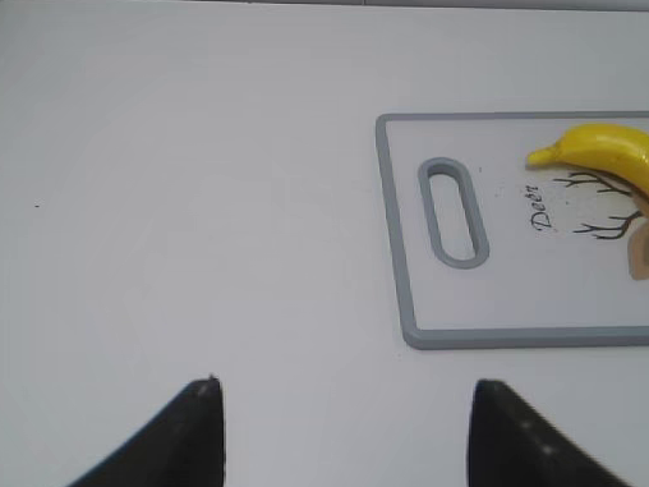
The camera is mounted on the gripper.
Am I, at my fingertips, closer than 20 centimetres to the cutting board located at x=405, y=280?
nope
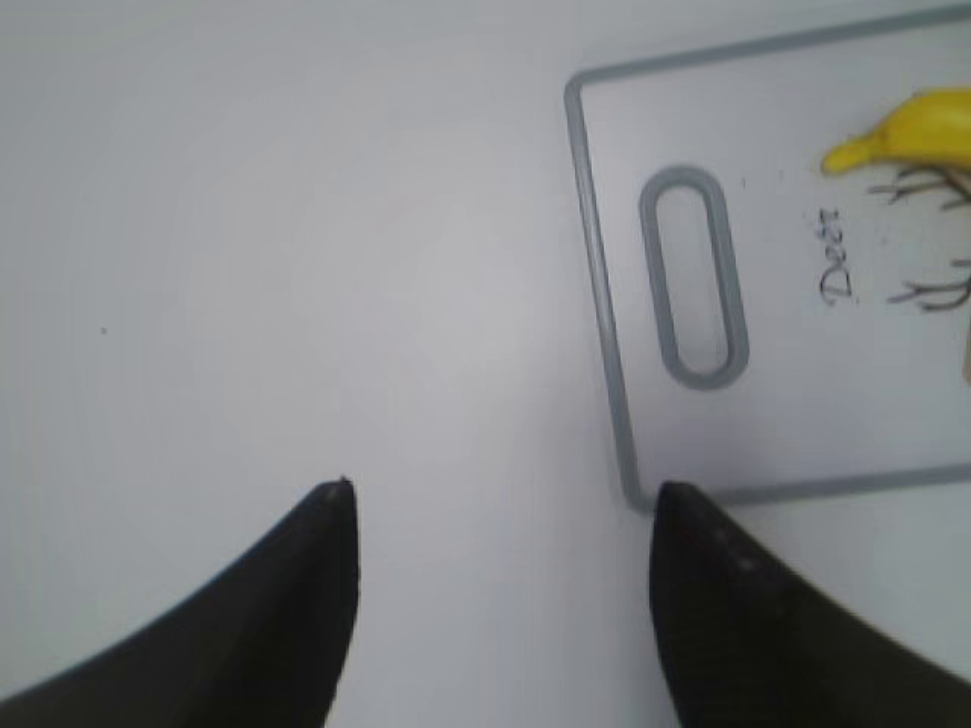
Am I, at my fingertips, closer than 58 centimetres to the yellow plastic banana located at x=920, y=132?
yep
